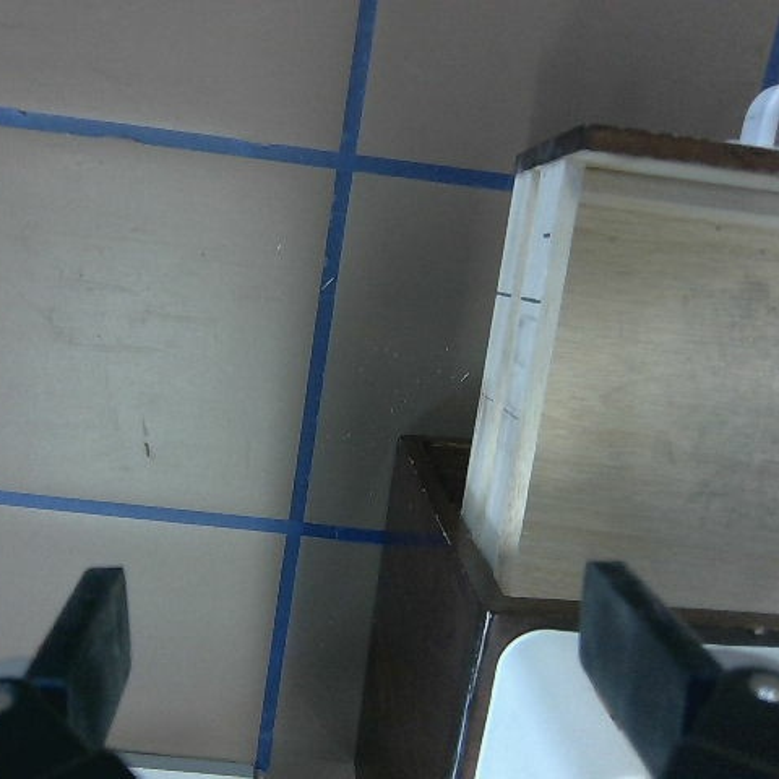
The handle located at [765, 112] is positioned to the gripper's right.
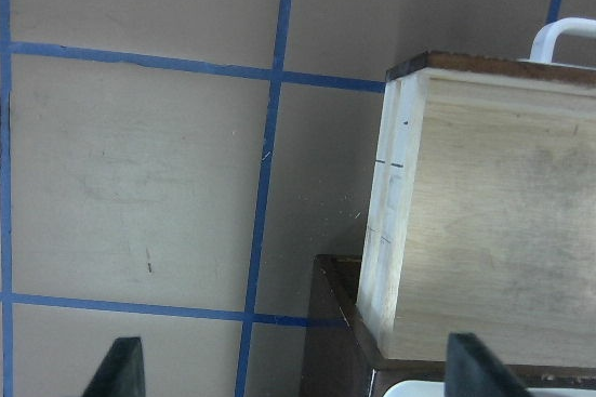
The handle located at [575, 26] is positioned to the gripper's right.
